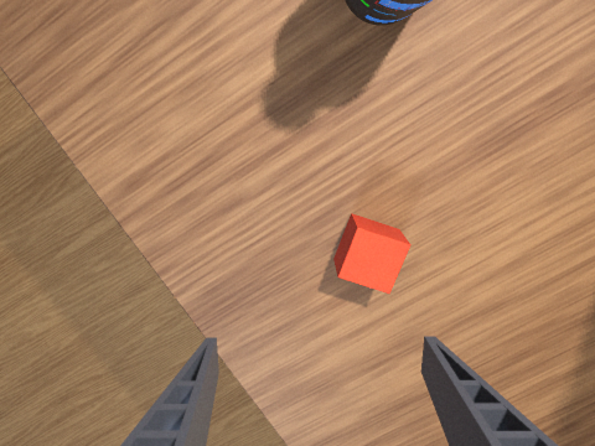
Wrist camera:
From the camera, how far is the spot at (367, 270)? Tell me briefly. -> About 35.0 centimeters.
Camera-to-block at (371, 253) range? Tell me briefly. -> 34.6 centimeters.
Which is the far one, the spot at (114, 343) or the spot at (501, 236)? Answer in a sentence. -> The spot at (114, 343) is more distant.
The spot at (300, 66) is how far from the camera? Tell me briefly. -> Close to 35.0 centimeters.
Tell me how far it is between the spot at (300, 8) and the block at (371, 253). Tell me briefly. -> About 18.4 centimeters, straight-line.
